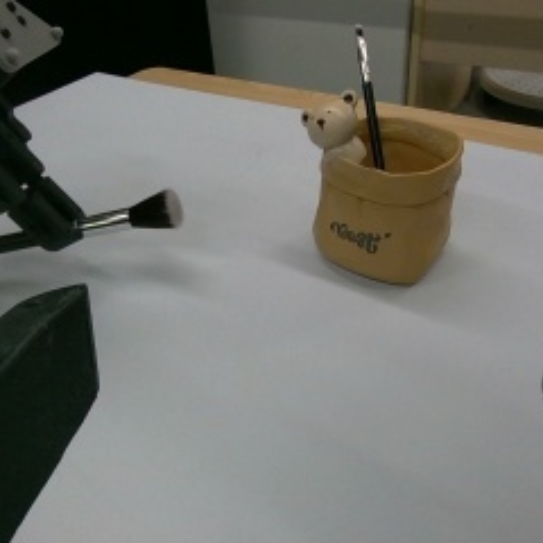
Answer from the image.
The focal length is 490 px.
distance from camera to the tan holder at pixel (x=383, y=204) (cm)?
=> Roughly 26.1 centimetres
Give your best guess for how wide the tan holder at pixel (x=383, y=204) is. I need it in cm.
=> Roughly 7.3 centimetres
